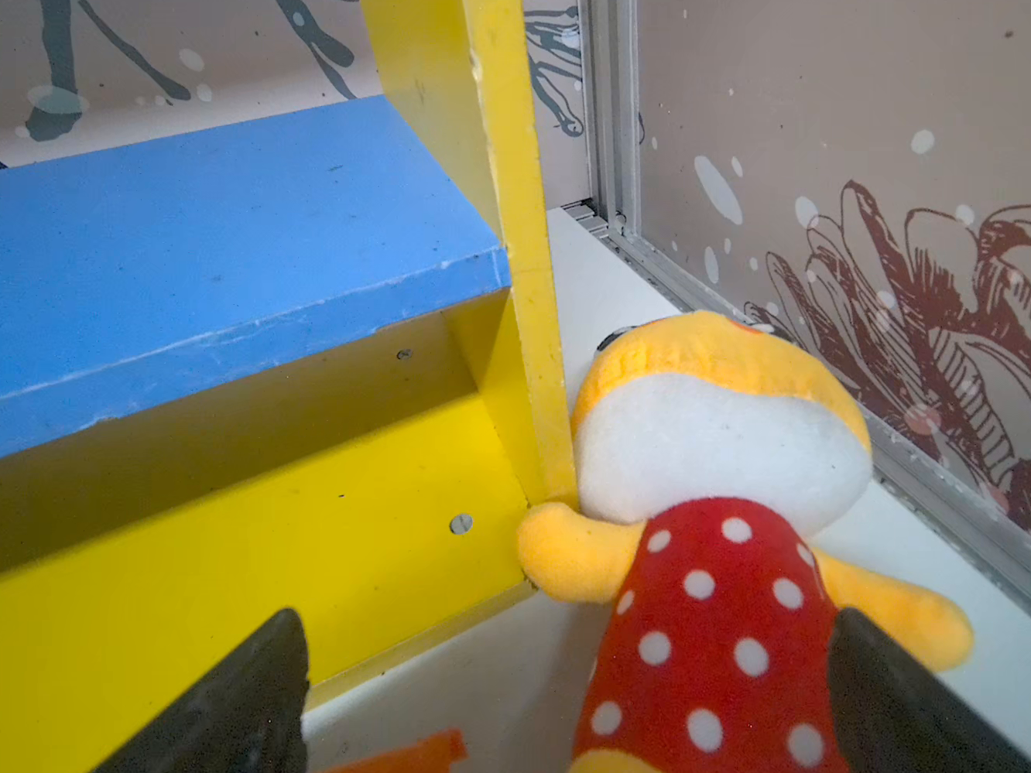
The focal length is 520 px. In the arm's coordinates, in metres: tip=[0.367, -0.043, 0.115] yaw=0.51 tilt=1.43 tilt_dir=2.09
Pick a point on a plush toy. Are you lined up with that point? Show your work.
Plush toy: pixel (724, 444)
Where the gripper would land if lowered vertically: (578, 752)
Error right in the picture ≈ 0.050 m
Error up in the picture ≈ 0.071 m
Picture right, in the arm's axes = (cos(yaw), sin(yaw)) = (cos(0.51), sin(0.51)) = (0.873, 0.488)
Picture up, in the arm's axes = (-sin(yaw), cos(yaw)) = (-0.488, 0.873)
Move = error right * picture right + error up * picture up = 0.050 * (0.873, 0.488) + 0.071 * (-0.488, 0.873) = (0.009, 0.086) m
New position = tip + move = (0.367, -0.043) + (0.009, 0.086) = (0.376, 0.043) m
Length of the move = sqrt(0.009^2 + 0.086^2) = 0.086 m
Lined up (within 0.02 m)? 0.086 >= 0.02, so no
